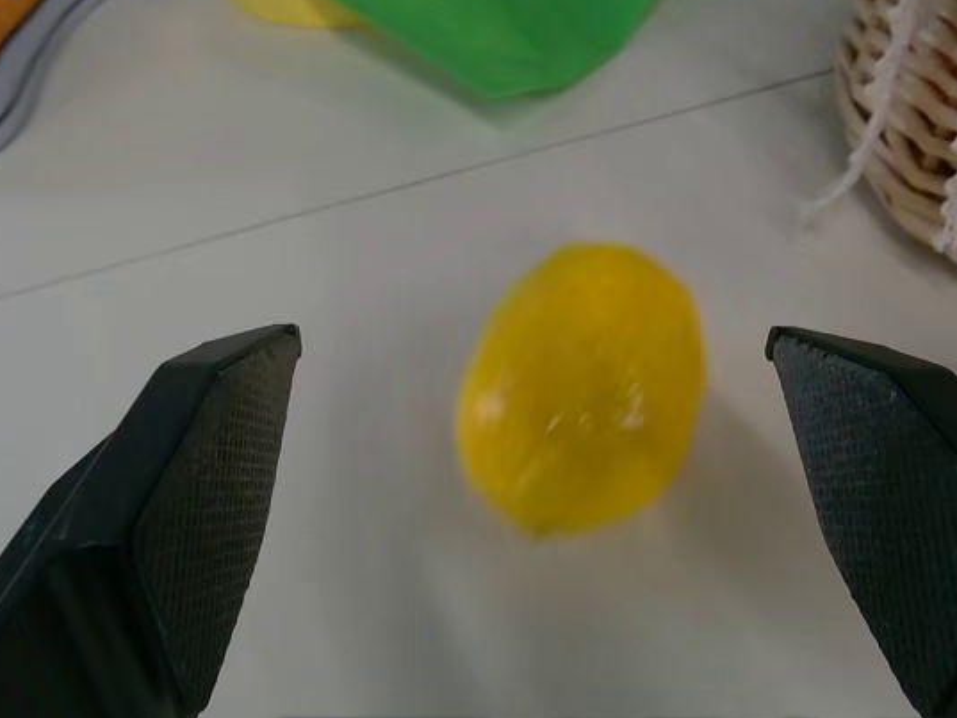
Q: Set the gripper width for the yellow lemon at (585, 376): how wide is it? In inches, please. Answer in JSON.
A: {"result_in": 2.1}
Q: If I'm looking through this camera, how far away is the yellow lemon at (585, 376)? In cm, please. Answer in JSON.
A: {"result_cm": 14.9}
